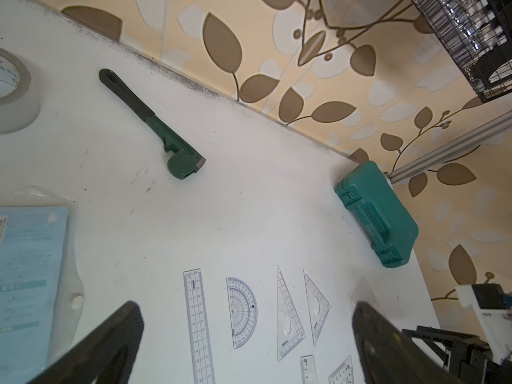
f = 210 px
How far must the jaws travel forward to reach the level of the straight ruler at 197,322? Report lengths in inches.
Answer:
About 4.9 in.
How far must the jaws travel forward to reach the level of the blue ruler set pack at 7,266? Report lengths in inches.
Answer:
About 4.1 in.
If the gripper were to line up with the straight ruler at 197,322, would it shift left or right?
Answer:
Left.
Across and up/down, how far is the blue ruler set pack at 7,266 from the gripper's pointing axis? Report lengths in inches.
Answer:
Left 9.9 in / down 3.1 in.
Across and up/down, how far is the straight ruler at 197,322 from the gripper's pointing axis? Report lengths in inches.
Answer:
Left 2.7 in / down 7.7 in.
